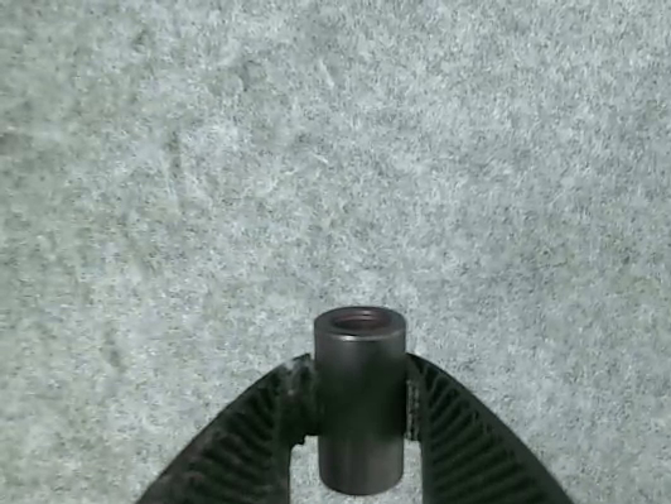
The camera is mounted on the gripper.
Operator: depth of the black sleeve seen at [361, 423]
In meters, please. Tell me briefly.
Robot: Estimated at 0.125 m.
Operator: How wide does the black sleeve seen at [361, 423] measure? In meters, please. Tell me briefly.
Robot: Looks like 0.019 m.
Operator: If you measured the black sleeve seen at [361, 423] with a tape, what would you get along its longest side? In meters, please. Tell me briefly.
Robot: It's 0.043 m long.
